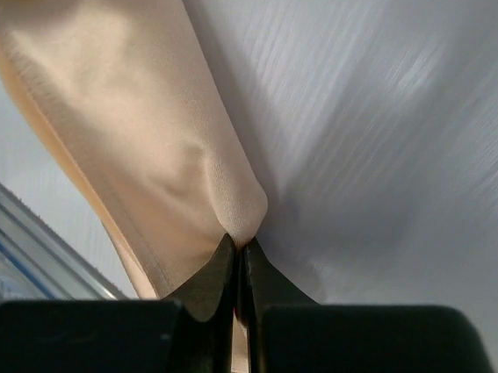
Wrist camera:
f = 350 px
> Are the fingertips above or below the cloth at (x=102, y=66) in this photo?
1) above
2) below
2
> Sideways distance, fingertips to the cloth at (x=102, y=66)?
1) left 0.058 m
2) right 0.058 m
1
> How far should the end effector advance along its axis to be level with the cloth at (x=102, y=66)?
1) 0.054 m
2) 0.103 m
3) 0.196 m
1
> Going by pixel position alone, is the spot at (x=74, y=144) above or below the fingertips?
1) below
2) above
2
